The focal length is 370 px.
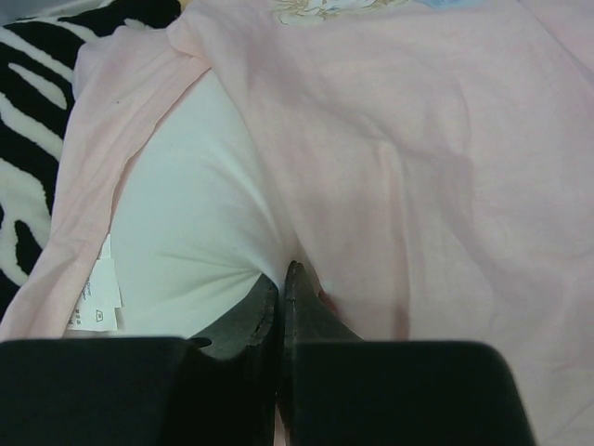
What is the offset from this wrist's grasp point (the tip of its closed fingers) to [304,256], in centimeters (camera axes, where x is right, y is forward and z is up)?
(0.8, 0.6, 0.6)

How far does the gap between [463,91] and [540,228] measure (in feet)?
0.236

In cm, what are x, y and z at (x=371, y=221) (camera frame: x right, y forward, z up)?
(3.1, 15.7, 0.2)

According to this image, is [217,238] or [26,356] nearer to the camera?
[26,356]

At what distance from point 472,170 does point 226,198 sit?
11.1cm

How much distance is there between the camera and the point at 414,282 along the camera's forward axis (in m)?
0.152

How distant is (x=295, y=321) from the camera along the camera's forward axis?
0.289ft

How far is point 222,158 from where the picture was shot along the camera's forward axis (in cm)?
16.8

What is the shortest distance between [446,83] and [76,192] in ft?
0.646

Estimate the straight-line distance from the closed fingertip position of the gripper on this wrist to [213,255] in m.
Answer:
0.033

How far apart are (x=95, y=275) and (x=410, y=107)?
0.578ft

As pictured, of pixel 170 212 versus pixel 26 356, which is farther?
pixel 170 212

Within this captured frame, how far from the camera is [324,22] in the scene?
18.9 cm

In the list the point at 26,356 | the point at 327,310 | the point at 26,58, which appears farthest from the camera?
the point at 26,58

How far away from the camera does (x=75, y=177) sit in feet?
0.642

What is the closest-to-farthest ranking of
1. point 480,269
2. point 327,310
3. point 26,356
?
point 26,356, point 327,310, point 480,269

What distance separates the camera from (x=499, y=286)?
0.152 meters

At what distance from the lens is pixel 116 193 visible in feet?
0.611

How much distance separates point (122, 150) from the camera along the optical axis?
7.43 inches

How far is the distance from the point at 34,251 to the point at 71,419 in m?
0.471

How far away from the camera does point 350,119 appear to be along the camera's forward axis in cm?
17.1

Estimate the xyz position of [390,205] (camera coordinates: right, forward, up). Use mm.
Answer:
(40, 159, 9)

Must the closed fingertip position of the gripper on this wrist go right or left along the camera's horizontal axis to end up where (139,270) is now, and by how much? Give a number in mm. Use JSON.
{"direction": "left", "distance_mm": 70}

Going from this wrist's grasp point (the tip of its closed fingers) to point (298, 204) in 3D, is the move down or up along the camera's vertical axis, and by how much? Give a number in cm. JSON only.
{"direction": "up", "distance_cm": 2.8}

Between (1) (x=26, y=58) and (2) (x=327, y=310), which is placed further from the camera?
(1) (x=26, y=58)

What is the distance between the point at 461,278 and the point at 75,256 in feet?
0.613

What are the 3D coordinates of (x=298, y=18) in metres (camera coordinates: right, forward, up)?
(0.000, 0.191, 0.109)
